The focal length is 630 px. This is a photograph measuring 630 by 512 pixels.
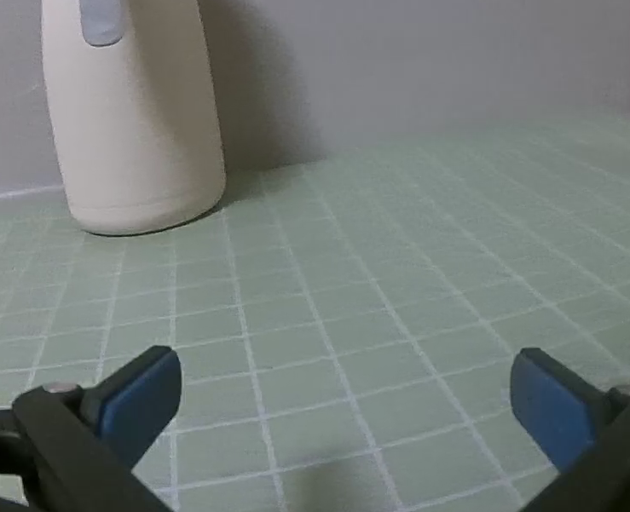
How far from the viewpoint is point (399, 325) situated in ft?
0.989

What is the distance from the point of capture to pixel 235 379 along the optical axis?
0.275 meters

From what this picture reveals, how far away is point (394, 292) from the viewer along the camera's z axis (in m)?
0.334

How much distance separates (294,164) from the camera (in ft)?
1.861

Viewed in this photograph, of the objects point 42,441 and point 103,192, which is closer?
point 42,441

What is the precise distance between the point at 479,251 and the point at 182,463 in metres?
0.217

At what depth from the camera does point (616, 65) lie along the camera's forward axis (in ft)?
1.960

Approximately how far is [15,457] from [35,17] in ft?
1.690

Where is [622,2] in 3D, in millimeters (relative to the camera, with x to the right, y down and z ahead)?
(323, -262, 574)

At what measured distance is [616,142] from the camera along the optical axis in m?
0.536

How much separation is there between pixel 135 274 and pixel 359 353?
0.558 ft

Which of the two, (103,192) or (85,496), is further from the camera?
(103,192)

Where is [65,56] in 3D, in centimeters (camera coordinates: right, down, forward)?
(-17.4, -13.4, 40.0)

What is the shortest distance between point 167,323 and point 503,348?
0.171 m

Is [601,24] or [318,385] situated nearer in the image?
[318,385]

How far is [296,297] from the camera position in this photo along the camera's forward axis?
0.342 meters

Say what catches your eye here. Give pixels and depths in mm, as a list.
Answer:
- cream jug (138,89): 408 mm

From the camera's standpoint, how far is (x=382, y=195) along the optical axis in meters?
0.474
